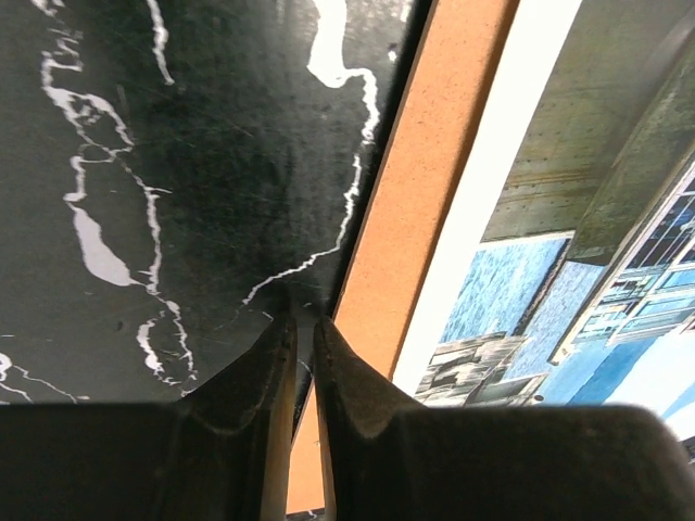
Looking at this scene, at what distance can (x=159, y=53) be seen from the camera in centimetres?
8.2

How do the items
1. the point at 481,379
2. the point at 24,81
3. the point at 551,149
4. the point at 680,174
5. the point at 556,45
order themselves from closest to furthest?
the point at 24,81 < the point at 556,45 < the point at 551,149 < the point at 680,174 < the point at 481,379

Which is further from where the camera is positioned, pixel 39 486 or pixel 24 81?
pixel 24 81

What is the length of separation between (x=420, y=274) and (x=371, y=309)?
0.019 metres

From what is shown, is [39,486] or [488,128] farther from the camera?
[488,128]

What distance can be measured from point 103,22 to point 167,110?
1.8 cm

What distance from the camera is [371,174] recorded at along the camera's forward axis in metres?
0.116

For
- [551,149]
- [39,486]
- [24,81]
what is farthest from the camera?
[551,149]

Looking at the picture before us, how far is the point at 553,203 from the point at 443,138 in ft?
0.154

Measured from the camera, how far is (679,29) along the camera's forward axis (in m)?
0.112

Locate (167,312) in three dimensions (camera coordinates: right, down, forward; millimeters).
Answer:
(-51, 15, 130)

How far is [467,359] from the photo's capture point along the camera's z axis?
189 millimetres

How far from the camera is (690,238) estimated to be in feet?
0.564

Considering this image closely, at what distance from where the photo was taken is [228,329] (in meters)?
0.142

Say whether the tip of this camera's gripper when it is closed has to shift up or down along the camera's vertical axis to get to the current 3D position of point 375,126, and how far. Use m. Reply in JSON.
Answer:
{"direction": "up", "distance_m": 0.049}

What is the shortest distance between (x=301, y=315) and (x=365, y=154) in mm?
59

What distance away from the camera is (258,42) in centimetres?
8.6

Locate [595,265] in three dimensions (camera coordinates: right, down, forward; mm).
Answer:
(85, 2, 168)

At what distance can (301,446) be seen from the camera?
0.210 meters

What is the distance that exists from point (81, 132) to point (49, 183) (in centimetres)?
1.5

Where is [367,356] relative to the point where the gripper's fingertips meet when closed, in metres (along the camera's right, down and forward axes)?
(0.021, 0.015, 0.018)

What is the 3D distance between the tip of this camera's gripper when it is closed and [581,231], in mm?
92

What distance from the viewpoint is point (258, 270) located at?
12.8cm

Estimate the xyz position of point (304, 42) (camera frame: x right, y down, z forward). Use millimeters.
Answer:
(-8, -41, 89)

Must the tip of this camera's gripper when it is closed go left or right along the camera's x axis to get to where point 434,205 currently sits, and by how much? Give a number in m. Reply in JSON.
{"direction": "right", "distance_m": 0.037}

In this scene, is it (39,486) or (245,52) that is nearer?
(39,486)

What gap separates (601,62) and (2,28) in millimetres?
121
